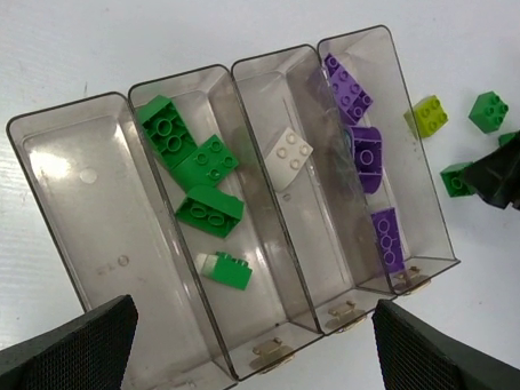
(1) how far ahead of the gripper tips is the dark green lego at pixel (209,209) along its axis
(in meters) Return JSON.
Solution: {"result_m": 0.176}
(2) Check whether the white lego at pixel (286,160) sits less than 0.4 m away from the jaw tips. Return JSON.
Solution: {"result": true}
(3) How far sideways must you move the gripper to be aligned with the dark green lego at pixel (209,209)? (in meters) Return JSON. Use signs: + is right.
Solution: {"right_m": -0.046}
